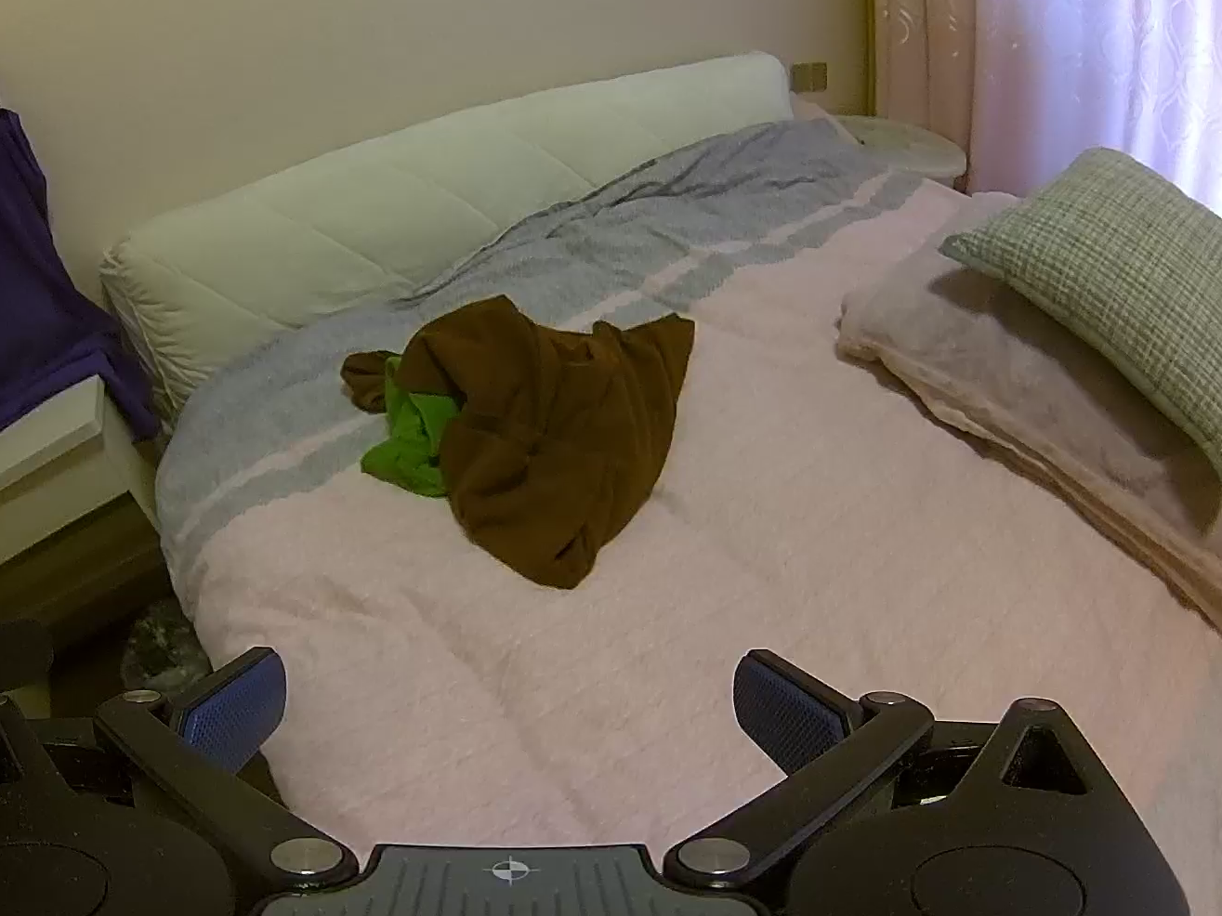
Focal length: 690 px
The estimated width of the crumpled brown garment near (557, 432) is 31 centimeters.
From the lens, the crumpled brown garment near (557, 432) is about 72 centimeters away.
